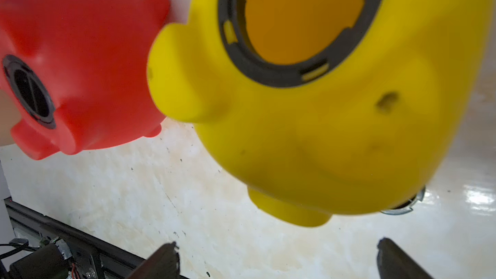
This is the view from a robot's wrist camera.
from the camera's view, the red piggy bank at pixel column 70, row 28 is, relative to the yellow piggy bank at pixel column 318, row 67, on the left.
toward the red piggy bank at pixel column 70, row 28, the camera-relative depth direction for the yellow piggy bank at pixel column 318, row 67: farther
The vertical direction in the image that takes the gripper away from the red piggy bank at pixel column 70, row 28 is down.
